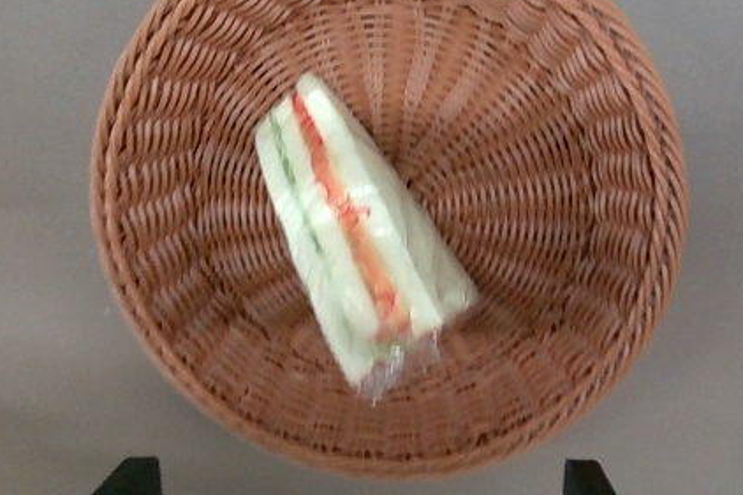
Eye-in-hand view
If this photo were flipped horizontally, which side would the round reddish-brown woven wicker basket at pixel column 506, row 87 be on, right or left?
Left.
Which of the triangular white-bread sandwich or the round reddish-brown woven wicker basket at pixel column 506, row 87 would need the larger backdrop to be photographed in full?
The round reddish-brown woven wicker basket.
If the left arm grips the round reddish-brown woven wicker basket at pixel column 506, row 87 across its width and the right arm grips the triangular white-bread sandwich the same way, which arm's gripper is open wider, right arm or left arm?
Left arm.
